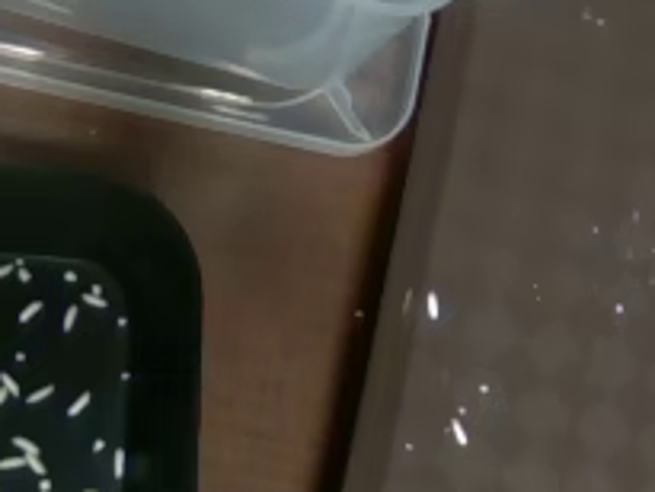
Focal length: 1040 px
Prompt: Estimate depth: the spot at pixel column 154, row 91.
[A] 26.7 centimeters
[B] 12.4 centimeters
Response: [A]

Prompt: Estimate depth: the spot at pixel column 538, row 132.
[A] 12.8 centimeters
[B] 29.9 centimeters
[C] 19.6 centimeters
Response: [B]

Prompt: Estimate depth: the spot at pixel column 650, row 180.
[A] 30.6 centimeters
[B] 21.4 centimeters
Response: [A]

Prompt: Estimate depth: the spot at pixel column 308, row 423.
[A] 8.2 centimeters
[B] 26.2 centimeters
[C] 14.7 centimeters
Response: [B]

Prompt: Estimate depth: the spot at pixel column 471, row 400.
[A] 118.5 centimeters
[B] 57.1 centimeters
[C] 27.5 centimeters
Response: [C]

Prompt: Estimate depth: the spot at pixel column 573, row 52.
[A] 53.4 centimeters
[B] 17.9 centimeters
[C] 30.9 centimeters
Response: [C]

